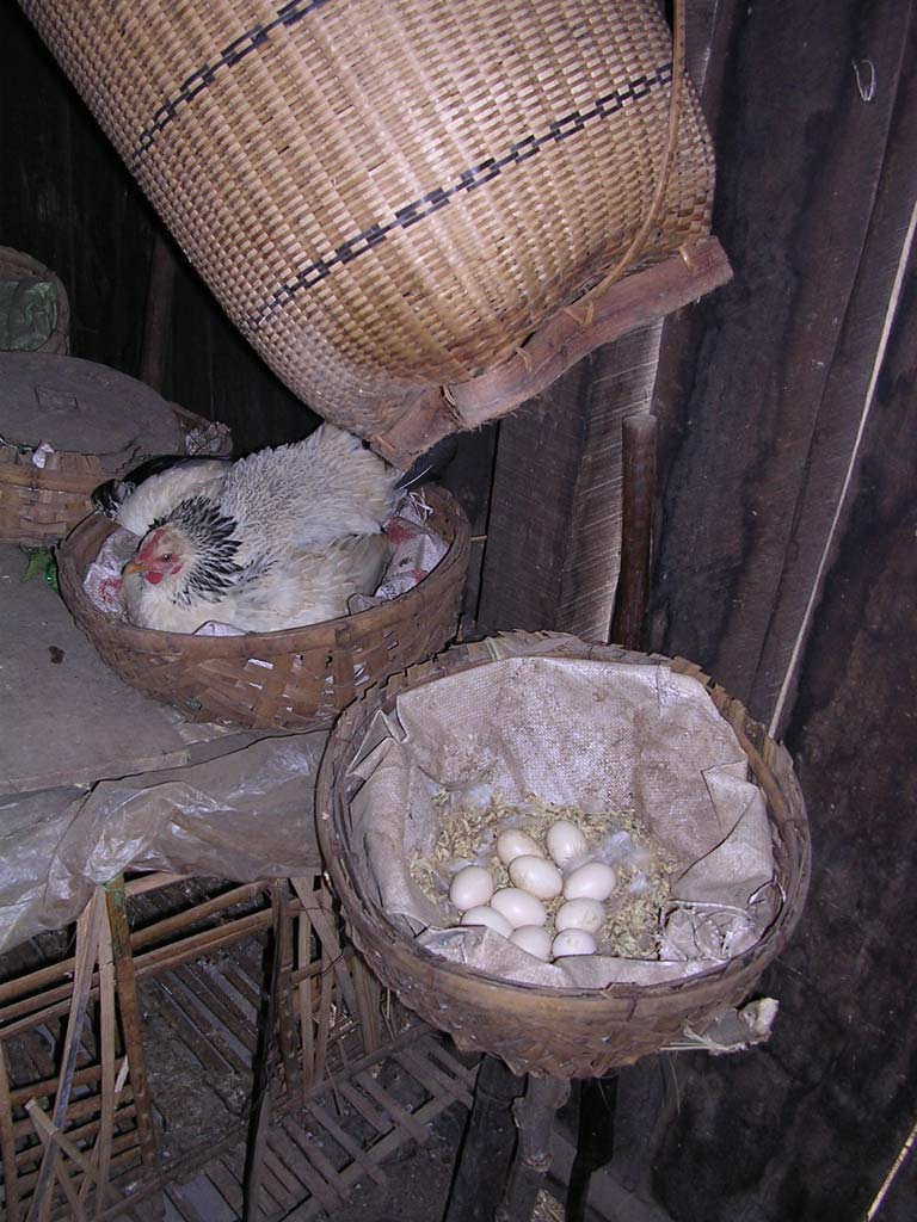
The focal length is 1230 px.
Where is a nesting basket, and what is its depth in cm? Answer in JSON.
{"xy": [531, 1007], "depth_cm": 112.9}
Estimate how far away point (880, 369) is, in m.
1.43
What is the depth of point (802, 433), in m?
1.52
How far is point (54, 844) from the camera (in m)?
1.45
